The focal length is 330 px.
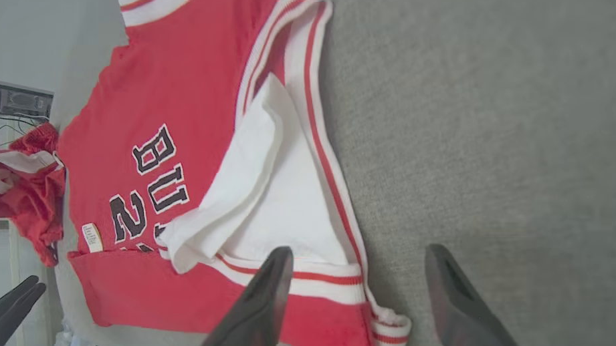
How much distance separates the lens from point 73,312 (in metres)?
0.507

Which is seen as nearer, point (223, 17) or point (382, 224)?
point (382, 224)

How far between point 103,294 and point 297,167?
324mm

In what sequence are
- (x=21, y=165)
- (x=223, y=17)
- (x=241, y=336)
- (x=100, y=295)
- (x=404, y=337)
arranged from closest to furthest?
(x=241, y=336) < (x=404, y=337) < (x=223, y=17) < (x=100, y=295) < (x=21, y=165)

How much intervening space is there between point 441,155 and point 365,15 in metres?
0.067

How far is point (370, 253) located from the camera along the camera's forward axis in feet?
0.433

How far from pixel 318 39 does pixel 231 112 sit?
0.064m

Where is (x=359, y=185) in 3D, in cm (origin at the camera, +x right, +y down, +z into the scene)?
(2.1, 0.5, 13.5)

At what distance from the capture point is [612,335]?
7.6cm

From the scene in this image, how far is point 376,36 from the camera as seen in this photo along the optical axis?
0.132m

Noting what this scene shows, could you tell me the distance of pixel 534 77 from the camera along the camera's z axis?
92mm

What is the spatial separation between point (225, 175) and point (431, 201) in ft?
0.332

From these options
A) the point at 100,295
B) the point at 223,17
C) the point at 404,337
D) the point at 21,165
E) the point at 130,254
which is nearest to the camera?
the point at 404,337

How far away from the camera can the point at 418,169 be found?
0.117m

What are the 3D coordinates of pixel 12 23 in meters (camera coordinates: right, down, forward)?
(-0.669, -0.339, 0.835)

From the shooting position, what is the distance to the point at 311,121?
148mm

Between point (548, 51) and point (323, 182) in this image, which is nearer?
point (548, 51)

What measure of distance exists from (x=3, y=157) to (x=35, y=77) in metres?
0.725

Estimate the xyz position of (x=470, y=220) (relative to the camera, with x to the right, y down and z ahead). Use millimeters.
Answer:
(54, 16, 103)

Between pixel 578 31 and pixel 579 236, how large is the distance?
5.8cm

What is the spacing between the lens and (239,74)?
0.177 meters

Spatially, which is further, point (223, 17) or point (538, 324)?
point (223, 17)

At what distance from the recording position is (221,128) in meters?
0.196
